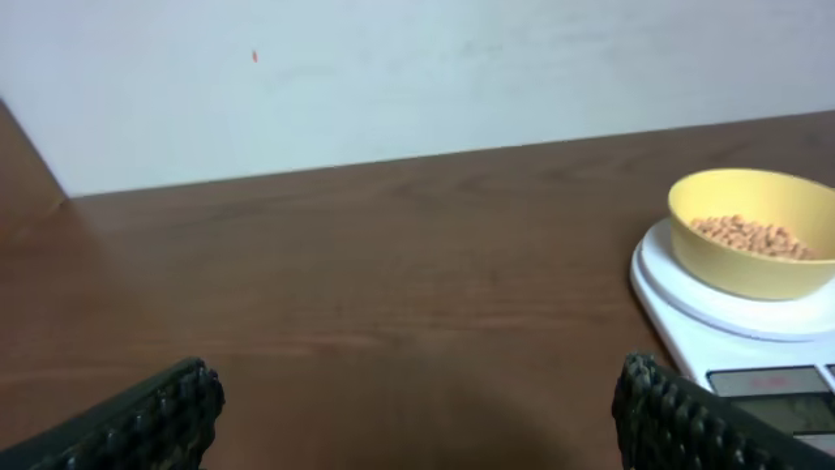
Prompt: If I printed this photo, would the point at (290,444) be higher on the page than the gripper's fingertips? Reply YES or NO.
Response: NO.

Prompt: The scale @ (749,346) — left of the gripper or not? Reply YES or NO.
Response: NO.

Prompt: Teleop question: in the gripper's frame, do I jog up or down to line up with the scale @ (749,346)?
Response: Down.

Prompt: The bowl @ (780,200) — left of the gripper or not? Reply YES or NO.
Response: NO.

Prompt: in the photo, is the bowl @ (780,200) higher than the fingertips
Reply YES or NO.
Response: YES.

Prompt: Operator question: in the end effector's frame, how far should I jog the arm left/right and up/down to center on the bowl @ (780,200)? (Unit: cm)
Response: 28.0 centimetres right, 4.6 centimetres down.

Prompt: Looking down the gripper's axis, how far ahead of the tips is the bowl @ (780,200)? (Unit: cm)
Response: ~23.5 centimetres.

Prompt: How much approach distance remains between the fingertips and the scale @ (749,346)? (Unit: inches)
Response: ~5.6 inches.

